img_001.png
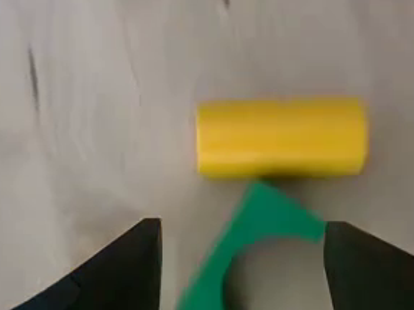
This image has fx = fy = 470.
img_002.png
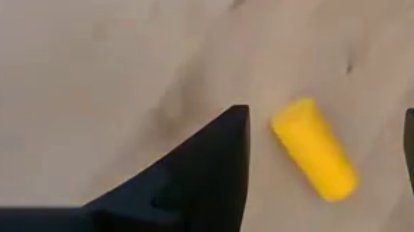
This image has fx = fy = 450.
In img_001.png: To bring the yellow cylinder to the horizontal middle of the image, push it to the left.
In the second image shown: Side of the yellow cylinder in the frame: right.
